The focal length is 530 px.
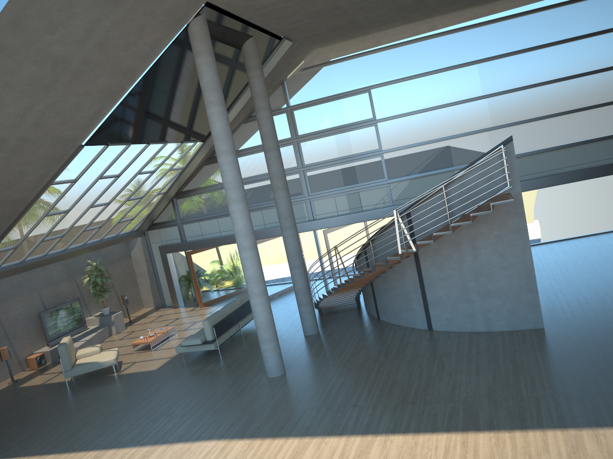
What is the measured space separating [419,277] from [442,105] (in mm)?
6046

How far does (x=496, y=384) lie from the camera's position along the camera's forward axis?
26.6 feet

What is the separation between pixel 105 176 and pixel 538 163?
1145 cm

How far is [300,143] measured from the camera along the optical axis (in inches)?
628

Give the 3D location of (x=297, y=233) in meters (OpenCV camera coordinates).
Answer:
(-0.22, 0.10, 12.36)

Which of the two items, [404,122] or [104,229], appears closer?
[404,122]

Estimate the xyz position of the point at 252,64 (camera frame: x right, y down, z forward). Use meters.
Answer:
(-1.21, -3.69, 11.83)

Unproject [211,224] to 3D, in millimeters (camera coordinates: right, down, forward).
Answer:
(-3181, -170, 17684)

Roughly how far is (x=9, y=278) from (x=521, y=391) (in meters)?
13.5

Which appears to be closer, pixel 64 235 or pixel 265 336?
pixel 265 336

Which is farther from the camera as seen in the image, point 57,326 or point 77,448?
point 57,326

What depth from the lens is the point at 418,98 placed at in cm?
1494

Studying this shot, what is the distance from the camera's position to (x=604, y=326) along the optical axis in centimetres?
944

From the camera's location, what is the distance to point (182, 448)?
27.0 feet

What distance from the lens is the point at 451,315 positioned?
1068cm

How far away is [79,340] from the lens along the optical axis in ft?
50.7

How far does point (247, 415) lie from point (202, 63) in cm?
628

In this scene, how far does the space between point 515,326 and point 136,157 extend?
30.8ft

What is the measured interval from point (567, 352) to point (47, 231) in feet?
38.9

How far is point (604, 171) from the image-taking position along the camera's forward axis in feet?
46.6

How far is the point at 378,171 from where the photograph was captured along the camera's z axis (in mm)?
15484

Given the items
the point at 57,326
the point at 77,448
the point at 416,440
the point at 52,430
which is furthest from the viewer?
the point at 57,326

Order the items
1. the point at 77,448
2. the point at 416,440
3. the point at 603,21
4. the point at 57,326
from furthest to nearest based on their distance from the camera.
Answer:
the point at 57,326 → the point at 603,21 → the point at 77,448 → the point at 416,440
